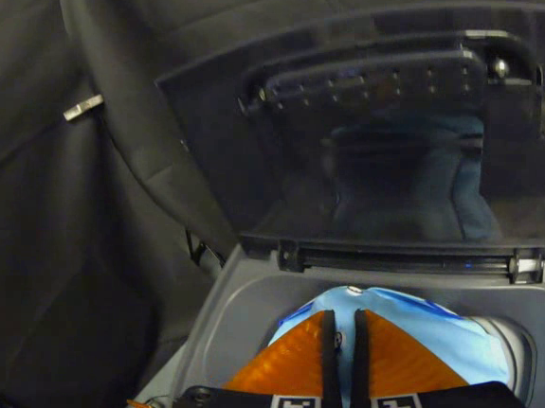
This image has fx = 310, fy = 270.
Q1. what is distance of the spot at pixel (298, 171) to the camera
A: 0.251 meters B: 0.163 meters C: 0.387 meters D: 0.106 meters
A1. A

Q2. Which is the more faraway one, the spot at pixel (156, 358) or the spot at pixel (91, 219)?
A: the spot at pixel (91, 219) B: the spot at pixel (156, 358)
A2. B

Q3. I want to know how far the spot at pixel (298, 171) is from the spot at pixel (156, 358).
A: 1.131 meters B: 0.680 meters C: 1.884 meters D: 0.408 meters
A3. A

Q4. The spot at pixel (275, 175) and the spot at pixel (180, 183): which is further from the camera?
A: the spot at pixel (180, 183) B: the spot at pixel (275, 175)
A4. A

